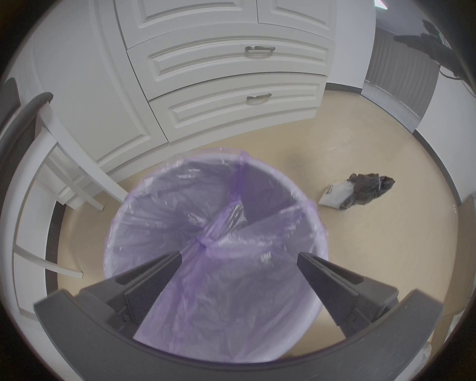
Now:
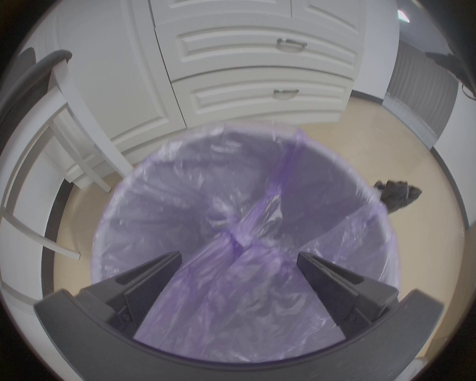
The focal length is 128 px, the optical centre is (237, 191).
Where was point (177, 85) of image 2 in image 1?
[154, 104]
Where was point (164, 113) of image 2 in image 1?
[145, 131]
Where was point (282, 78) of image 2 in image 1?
[253, 84]
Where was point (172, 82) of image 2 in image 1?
[149, 101]
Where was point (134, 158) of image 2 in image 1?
[122, 175]
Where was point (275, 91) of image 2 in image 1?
[248, 98]
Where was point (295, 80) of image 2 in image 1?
[267, 85]
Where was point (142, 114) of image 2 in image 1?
[125, 134]
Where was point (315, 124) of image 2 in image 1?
[292, 123]
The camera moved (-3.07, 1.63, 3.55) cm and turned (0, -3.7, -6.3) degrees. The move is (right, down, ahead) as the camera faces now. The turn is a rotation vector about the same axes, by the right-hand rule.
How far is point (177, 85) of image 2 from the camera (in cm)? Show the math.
Same point in image 1: (154, 104)
Lens distortion: too large to triangulate
Depth ≈ 31.0 cm
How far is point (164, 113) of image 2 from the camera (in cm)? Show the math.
Same point in image 1: (145, 131)
Lens distortion: too large to triangulate
Depth ≈ 37.2 cm
